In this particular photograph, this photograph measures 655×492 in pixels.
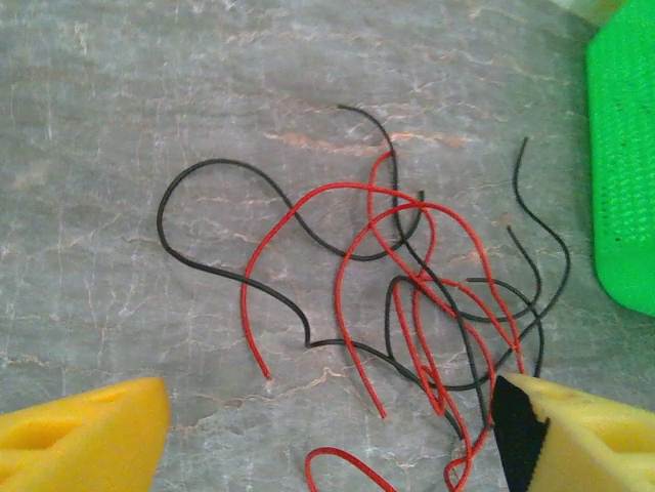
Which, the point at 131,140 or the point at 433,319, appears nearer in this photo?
the point at 131,140

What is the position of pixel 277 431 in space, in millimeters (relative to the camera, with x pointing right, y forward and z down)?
(-26, 232, 107)

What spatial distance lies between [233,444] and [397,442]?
102 millimetres

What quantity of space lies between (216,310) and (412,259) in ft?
0.470

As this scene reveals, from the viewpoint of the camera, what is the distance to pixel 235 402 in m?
0.230

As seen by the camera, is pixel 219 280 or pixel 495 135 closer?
pixel 219 280

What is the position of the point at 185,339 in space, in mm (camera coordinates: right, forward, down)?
(-79, 232, 53)

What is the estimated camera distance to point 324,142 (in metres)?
0.300

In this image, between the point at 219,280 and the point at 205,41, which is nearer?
the point at 219,280

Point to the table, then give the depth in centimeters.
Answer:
(124, 103), 26.1 centimeters

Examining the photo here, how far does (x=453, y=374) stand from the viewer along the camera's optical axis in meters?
0.278

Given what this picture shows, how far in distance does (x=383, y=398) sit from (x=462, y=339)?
0.075 m

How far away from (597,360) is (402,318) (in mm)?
184

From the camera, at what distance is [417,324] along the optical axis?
27.8 centimetres

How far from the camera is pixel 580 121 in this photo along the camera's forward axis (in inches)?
15.91

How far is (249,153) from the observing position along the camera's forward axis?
0.914ft

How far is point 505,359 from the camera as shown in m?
0.288

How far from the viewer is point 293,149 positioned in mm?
290
